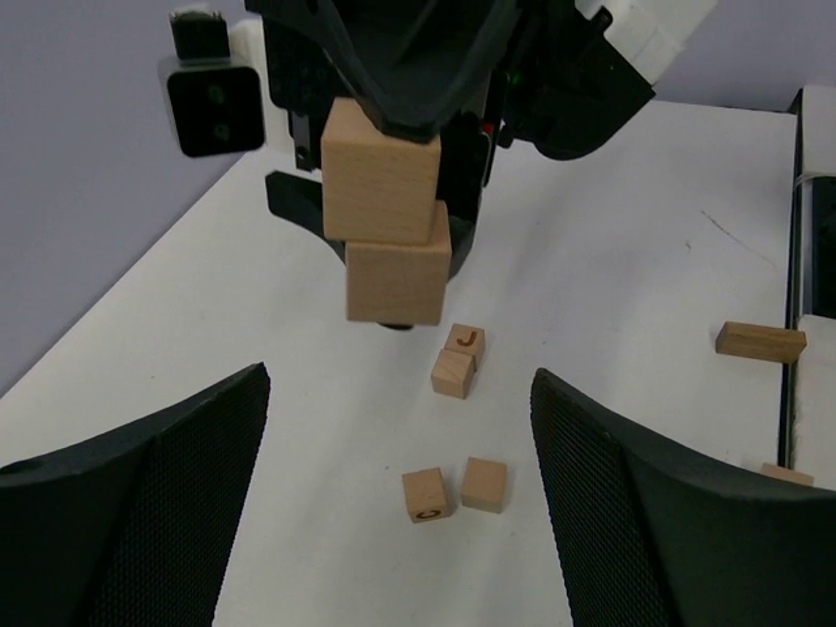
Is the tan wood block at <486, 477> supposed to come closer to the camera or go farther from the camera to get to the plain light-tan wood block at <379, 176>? closer
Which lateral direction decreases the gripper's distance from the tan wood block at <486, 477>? right
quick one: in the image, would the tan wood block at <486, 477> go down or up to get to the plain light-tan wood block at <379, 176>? up
